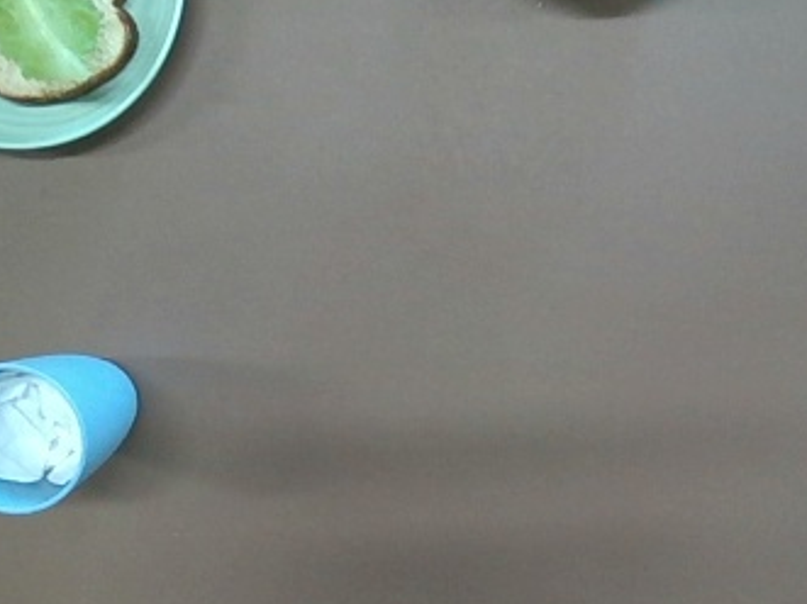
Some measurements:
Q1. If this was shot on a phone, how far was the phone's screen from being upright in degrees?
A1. ~82°.

